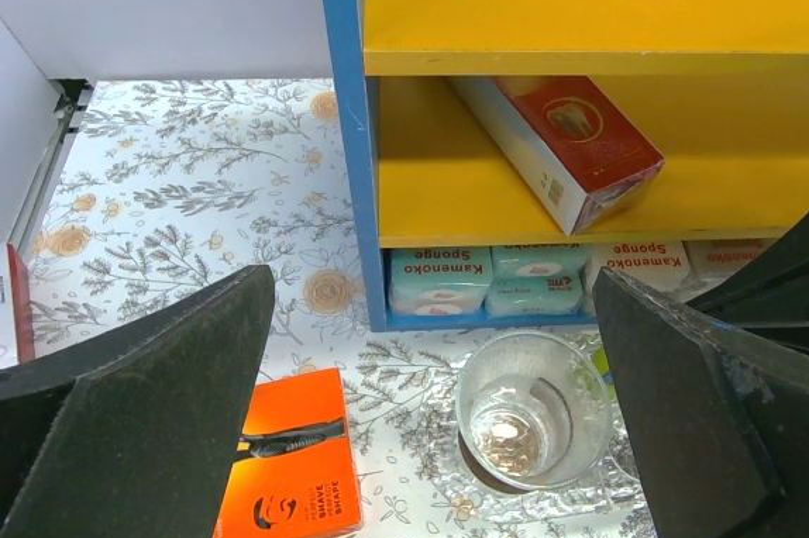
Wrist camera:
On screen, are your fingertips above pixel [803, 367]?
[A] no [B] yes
B
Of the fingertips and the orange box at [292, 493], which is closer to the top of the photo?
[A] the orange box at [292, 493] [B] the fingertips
B
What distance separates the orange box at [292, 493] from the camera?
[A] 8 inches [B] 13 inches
B
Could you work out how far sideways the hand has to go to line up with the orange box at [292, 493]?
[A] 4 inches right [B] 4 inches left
B
